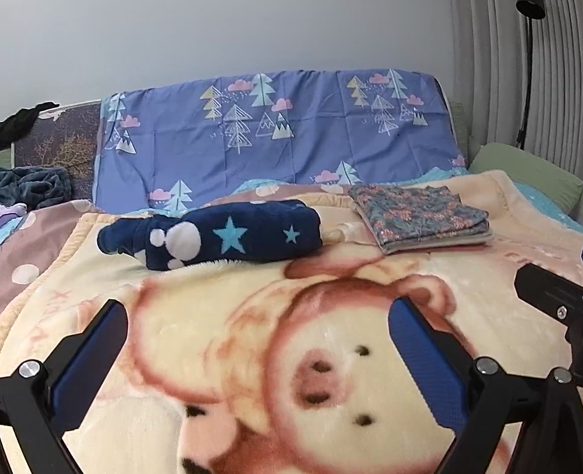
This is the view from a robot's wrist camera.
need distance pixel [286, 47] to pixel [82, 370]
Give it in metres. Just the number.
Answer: 1.377
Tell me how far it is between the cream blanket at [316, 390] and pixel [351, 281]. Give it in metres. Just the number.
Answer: 0.193
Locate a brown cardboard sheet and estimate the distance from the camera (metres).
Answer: Not visible
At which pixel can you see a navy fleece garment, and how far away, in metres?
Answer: [214, 237], 0.489 metres
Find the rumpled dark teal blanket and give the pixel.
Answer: [9, 186]
